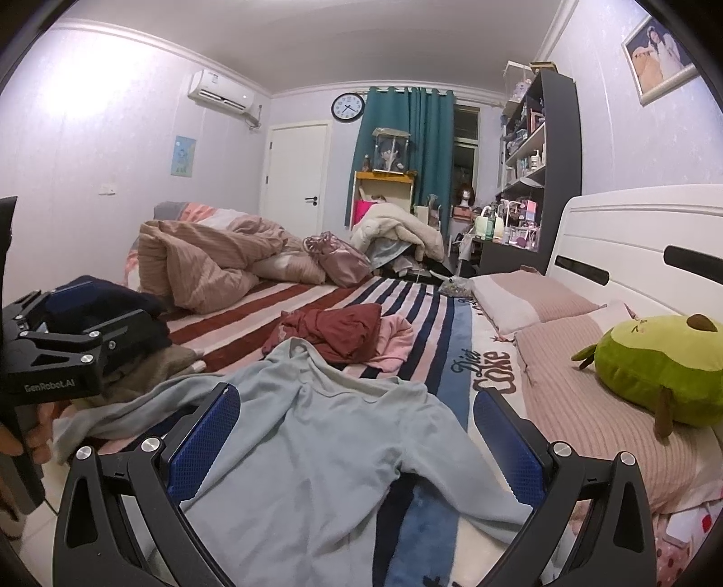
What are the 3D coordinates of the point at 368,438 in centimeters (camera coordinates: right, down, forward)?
(1.9, 18.3, 35.9)

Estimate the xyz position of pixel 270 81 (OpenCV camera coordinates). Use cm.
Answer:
(-106.5, -284.9, 253.1)

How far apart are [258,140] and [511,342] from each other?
365.8cm

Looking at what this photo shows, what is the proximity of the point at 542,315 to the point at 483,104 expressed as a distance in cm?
290.7

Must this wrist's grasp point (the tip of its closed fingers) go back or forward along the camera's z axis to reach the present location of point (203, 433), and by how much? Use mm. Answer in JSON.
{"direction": "back", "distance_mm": 53}

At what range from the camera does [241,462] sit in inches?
11.71

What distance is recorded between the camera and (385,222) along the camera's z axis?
1.818 meters

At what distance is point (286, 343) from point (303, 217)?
118.38 inches

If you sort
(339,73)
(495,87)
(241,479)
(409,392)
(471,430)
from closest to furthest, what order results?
1. (241,479)
2. (471,430)
3. (409,392)
4. (495,87)
5. (339,73)

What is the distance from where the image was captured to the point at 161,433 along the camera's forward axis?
1.001ft

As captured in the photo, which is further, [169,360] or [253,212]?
[253,212]

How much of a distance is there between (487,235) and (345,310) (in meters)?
1.158

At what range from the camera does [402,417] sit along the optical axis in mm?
424

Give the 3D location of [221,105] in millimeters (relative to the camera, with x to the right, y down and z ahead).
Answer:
(-1460, -2211, 2181)

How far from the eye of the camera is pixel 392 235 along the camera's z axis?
6.123 feet

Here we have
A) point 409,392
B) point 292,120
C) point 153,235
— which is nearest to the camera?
point 409,392

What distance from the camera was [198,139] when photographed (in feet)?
7.047

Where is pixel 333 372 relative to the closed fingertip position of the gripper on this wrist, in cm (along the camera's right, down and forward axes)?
(-4.2, 8.7, 39.2)

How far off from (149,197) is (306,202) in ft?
6.161

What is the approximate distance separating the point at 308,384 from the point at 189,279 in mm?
470

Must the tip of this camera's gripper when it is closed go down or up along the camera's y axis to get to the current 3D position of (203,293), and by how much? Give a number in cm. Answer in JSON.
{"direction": "up", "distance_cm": 7.6}

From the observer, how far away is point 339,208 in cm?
312.5

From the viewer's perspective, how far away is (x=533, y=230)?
1570 mm

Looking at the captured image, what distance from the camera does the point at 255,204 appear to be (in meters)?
3.343

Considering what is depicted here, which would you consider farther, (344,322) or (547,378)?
(344,322)

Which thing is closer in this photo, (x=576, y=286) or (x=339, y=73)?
(x=576, y=286)

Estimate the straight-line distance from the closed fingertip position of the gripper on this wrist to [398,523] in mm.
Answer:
245
